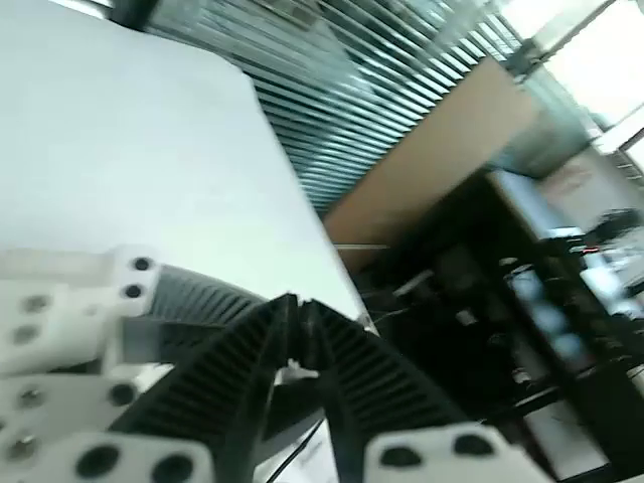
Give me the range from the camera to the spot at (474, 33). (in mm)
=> 1091
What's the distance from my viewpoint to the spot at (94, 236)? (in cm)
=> 38.6
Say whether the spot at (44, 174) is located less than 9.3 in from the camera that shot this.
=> No
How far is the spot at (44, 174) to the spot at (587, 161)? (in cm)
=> 185.2
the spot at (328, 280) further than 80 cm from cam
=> No
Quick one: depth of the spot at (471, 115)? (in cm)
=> 126.4
